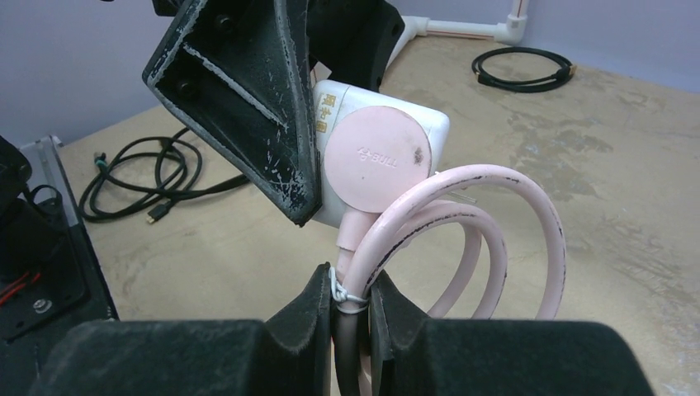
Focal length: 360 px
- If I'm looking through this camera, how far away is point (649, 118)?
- approx. 18 in
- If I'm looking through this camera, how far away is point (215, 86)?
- approx. 6 in
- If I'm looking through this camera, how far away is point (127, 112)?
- approx. 25 in
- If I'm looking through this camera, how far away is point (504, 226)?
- approx. 14 in
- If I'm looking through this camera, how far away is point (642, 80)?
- approx. 20 in
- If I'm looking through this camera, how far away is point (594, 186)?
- approx. 15 in
